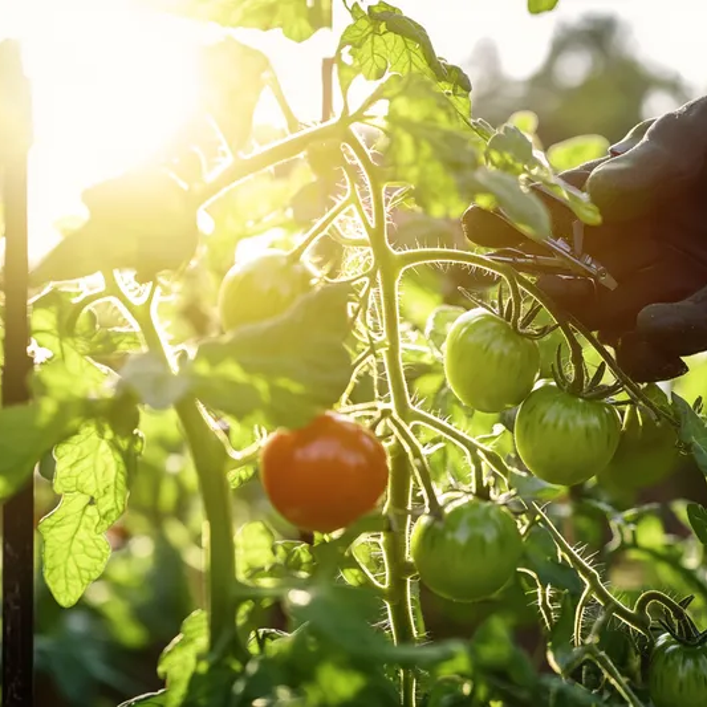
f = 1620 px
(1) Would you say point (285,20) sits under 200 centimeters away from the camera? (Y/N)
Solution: Y
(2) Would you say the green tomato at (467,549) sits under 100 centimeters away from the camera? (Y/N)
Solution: Y
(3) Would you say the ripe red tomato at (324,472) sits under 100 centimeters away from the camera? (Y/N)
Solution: Y
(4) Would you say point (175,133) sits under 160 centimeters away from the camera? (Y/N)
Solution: Y
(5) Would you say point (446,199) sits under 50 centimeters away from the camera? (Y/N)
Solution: N
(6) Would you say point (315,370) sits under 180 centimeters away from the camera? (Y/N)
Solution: Y
